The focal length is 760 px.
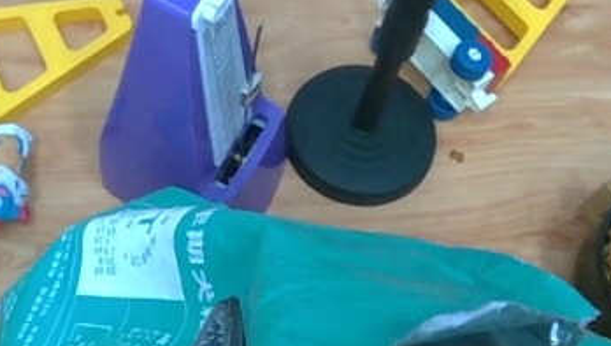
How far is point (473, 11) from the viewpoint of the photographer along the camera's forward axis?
24.37 inches

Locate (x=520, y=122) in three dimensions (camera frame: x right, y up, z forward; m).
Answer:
(0.160, 0.037, 0.585)

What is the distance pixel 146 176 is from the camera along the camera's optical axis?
18.42 inches

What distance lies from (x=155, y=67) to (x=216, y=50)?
0.032 m

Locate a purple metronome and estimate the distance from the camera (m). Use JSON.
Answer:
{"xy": [174, 93], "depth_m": 0.391}

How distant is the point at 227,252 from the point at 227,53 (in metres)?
0.256

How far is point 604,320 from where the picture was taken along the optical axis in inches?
19.01

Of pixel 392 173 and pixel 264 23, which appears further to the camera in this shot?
pixel 264 23

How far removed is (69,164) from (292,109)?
0.161 metres

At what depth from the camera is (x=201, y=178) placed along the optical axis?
1.453ft

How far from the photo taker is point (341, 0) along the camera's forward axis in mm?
615

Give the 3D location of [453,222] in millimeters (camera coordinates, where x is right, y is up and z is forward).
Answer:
(103, -35, 540)

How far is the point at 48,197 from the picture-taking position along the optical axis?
50.8 cm

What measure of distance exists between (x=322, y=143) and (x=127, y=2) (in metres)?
0.192

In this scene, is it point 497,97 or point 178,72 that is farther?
point 497,97

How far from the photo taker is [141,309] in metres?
0.162

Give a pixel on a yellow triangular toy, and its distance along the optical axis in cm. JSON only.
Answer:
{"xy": [27, 50], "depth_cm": 55.5}

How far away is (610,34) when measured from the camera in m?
0.634

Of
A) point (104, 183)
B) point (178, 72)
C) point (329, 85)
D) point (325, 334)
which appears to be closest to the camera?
point (325, 334)
